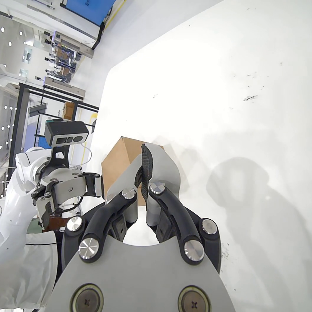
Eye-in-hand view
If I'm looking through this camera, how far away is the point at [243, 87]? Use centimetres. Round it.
approx. 16 cm
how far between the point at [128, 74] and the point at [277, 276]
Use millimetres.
approx. 484 mm
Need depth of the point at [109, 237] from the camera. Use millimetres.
approx. 63 mm
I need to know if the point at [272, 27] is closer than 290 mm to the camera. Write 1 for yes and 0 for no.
1
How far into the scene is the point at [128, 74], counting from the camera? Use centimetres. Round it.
approx. 41 cm
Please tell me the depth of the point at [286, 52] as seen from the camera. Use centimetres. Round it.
approx. 13 cm
